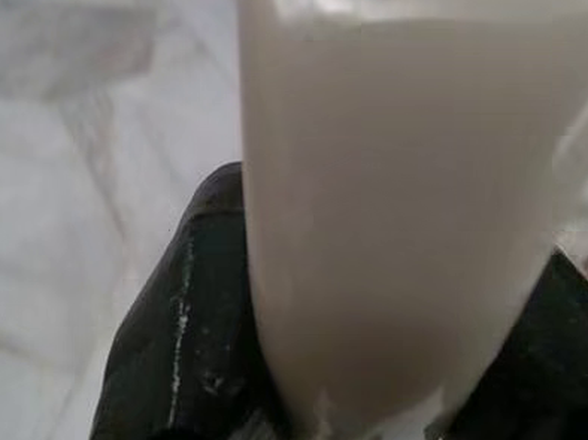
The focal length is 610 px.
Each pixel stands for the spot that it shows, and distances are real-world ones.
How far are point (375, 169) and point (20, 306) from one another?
87.6 cm

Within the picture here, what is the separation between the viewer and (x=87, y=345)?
32.06 inches

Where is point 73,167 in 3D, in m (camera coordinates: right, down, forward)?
(-0.366, -0.087, 0.980)

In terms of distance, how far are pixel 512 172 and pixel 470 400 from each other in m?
0.03

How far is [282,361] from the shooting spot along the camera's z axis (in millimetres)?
61

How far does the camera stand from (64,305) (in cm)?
84.1

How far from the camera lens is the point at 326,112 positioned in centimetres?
6.3

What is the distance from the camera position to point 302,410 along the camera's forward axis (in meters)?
0.06

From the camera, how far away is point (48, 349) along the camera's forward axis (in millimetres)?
806

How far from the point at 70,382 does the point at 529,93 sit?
2.705ft

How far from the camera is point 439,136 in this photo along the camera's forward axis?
0.06m

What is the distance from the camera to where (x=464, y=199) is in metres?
0.06

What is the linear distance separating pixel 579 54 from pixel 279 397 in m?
0.04

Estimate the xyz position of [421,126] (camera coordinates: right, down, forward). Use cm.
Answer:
(1.3, -0.9, 6.1)

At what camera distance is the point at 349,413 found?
62 mm

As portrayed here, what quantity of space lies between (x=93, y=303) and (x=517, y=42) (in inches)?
33.74

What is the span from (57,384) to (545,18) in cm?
83.3

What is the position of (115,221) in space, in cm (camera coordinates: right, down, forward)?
(-27.8, 0.2, 92.6)
